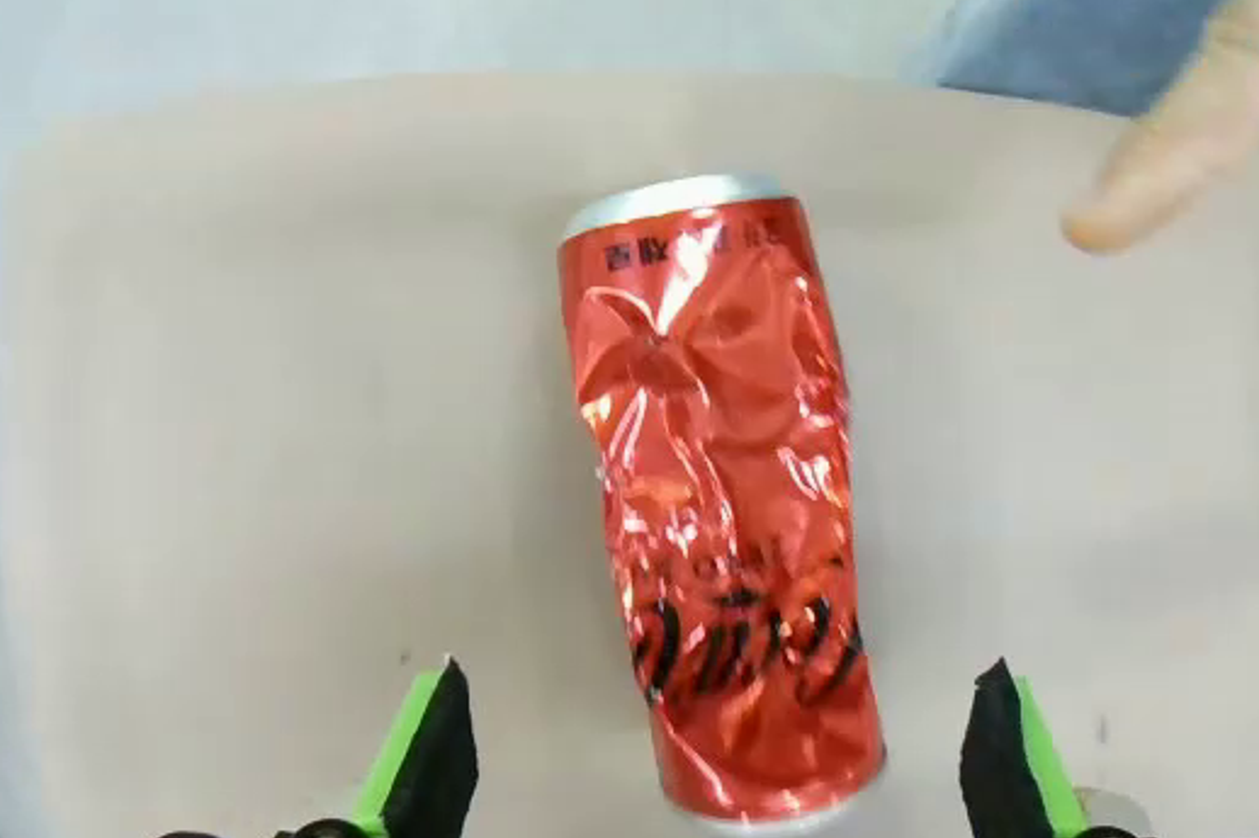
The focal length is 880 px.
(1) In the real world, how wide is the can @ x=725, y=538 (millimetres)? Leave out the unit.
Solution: 50
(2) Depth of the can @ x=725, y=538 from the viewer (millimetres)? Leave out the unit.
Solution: 169
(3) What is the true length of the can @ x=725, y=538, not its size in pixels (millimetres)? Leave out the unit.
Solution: 127
